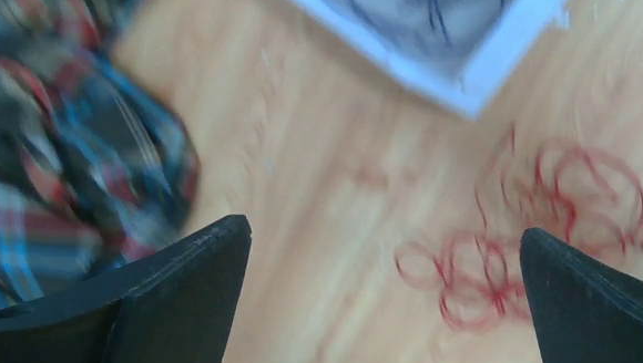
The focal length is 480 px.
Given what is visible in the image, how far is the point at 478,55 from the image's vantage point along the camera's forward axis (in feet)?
0.867

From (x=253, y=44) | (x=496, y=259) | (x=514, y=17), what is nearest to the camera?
(x=514, y=17)

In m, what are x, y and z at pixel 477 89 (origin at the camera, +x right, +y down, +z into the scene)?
(0.093, -0.055, 0.275)

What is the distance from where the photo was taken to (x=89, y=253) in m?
0.411

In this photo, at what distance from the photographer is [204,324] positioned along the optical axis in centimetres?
12.0

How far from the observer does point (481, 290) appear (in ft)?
1.119

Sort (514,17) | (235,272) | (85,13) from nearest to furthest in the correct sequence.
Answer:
(235,272) → (514,17) → (85,13)

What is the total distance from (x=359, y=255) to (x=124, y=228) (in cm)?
19.4

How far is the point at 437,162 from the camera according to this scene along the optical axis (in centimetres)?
33.2

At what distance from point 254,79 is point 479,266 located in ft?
0.715

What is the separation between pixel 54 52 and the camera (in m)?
0.388

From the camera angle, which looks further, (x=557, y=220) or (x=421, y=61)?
(x=557, y=220)

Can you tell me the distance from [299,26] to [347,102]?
0.212 ft

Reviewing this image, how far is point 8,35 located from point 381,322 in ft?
1.199

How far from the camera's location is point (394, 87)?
332 millimetres

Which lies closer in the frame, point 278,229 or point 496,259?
point 496,259

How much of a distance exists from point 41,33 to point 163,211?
0.572 feet

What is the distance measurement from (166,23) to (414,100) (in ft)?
0.669

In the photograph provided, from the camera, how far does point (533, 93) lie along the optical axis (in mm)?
298

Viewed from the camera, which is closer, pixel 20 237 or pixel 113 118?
pixel 113 118

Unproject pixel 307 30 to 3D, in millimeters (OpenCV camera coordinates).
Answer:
(-9, -109, 346)

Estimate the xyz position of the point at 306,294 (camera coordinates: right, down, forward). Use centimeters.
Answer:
(-1.1, 9.2, 39.6)

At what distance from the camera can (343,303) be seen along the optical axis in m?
0.386
